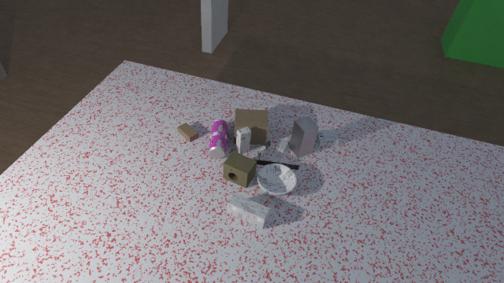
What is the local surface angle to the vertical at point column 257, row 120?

approximately 90°

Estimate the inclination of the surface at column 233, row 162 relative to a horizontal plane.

approximately 1°

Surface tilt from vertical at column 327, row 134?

approximately 90°

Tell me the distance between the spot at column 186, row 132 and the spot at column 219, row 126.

approximately 11.0 centimetres

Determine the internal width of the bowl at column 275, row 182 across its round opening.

approximately 10.6 centimetres

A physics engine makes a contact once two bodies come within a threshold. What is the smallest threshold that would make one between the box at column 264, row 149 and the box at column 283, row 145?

approximately 3.2 centimetres

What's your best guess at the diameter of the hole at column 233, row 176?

approximately 3.1 centimetres

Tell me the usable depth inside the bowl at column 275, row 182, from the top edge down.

approximately 3.5 centimetres

